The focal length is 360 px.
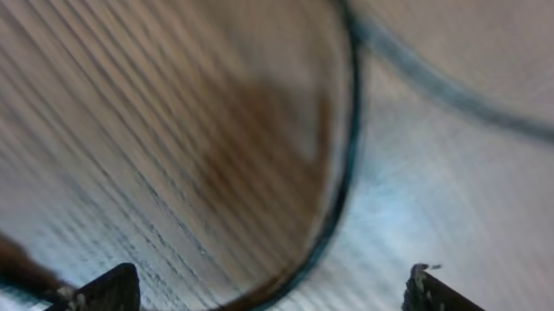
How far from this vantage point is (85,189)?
0.420 feet

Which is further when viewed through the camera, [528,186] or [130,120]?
[528,186]

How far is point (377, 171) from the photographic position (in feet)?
0.457

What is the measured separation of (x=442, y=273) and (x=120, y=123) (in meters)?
0.139

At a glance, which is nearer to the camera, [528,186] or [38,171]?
[38,171]

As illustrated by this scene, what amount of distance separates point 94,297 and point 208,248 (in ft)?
0.211

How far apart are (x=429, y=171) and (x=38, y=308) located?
0.156m

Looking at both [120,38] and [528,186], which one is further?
[528,186]

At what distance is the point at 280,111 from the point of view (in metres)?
0.132

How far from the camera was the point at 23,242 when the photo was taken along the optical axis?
0.128m

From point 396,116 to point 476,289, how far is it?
0.272 feet

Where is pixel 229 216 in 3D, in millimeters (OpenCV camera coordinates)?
(-18, 23, 135)

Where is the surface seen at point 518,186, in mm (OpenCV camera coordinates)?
(99, 13, 147)

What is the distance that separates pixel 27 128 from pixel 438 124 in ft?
0.490

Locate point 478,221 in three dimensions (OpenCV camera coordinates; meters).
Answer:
(0.083, 0.027, 0.147)

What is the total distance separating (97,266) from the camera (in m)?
0.132

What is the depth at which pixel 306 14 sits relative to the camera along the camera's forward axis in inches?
5.06

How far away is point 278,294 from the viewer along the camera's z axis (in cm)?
14.1

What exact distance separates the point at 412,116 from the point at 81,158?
0.122m

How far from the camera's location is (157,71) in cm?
12.5

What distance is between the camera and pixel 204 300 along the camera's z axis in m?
0.138
